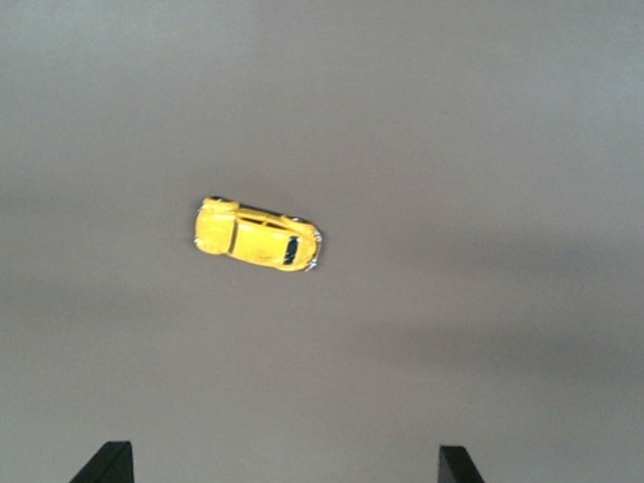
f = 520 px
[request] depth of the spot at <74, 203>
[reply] 46.7 cm.
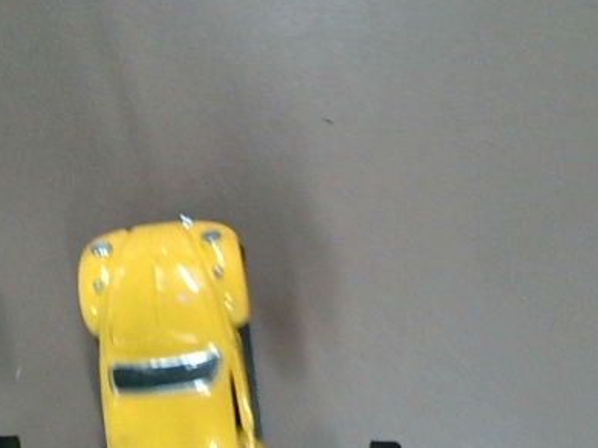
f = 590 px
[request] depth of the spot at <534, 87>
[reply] 18.5 cm.
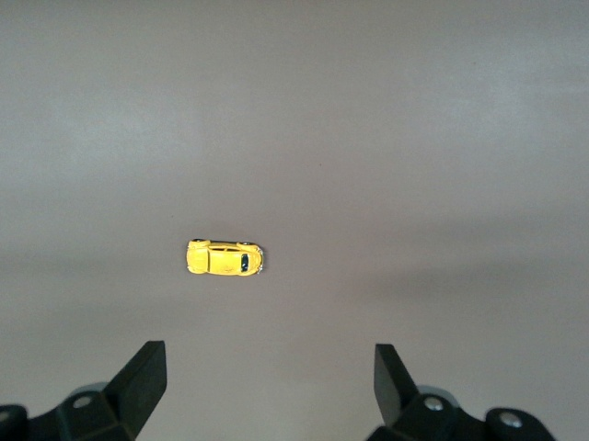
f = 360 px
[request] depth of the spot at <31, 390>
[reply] 56.5 cm.
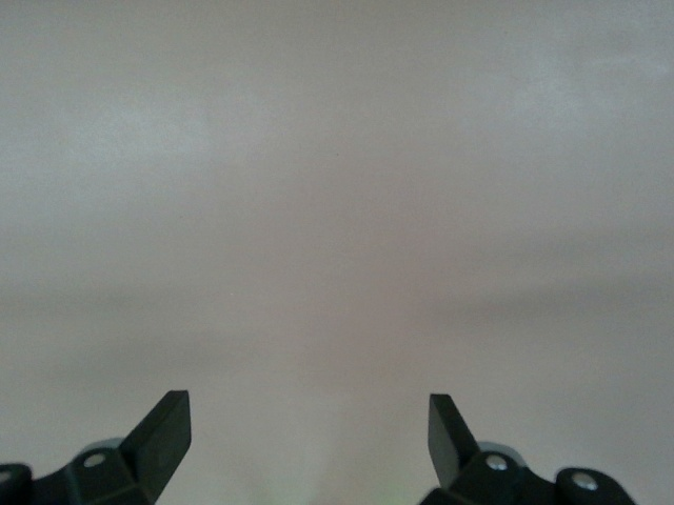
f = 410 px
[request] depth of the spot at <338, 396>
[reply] 59.0 cm.
